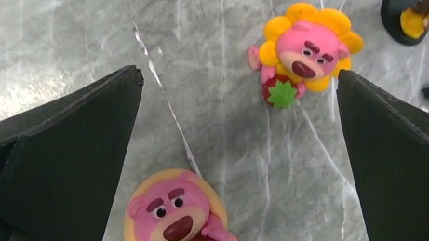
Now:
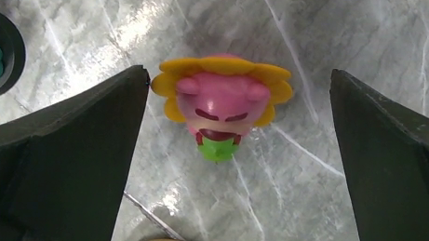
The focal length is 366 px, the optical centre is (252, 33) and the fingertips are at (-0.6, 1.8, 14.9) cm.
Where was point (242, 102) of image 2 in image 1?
[335, 48]
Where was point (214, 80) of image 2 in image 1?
[321, 28]
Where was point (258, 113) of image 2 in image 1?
[333, 67]
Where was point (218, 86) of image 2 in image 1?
[323, 32]
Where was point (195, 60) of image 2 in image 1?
[313, 12]
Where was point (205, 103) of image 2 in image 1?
[314, 38]
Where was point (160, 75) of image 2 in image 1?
[276, 19]
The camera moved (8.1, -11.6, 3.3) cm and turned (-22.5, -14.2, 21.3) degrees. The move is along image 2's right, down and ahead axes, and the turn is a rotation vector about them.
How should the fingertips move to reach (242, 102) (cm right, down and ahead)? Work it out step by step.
Match in image 1: (335, 48)
Lens distortion: small
With the camera's turn undone = (335, 48) rotated by (22.5, 14.2, -21.3) degrees = (419, -162)
Parallax in y = -162 - 102 = -264 px
Pixels from centre = -162 - 33 = -195 px
Depth = (focal length · move down - pixels from centre · move ahead) / parallax = (366 · (-11.6) - (-195) · 3.3) / (-264) = (-4245.6 - (-643.5)) / (-264) = -3602.1 / (-264) = 13.6 cm
Right of the camera = (x - centre x) · depth / focal length = (242 - 252) · 13.6 / 366 = -0.4 cm
Down from the camera = (y - centre y) · depth / focal length = (102 - 33) · 13.6 / 366 = 2.6 cm
Offset = (right, down, depth) - fingertips = (-0.4, 2.6, 13.6) - (-0.6, 1.8, 14.9) = (0.2, 0.8, -1.3) cm
Would the fingertips close on that exact spot? yes
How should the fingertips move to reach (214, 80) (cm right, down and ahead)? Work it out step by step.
Match in image 1: (321, 28)
Lens distortion: small
With the camera's turn undone = (321, 28) rotated by (22.5, 14.2, -21.3) degrees = (396, -179)
Parallax in y = -179 - 80 = -259 px
Pixels from centre = -179 - 33 = -212 px
Depth = (focal length · move down - pixels from centre · move ahead) / parallax = (366 · (-11.6) - (-212) · 3.3) / (-259) = (-4245.6 - (-699.6)) / (-259) = -3546 / (-259) = 13.7 cm
Right of the camera = (x - centre x) · depth / focal length = (214 - 252) · 13.7 / 366 = -1.4 cm
Down from the camera = (y - centre y) · depth / focal length = (80 - 33) · 13.7 / 366 = 1.8 cm
Offset = (right, down, depth) - fingertips = (-1.4, 1.8, 13.7) - (-0.6, 1.8, 14.9) = (-0.8, 0.0, -1.2) cm
Would the fingertips close on that exact spot? yes
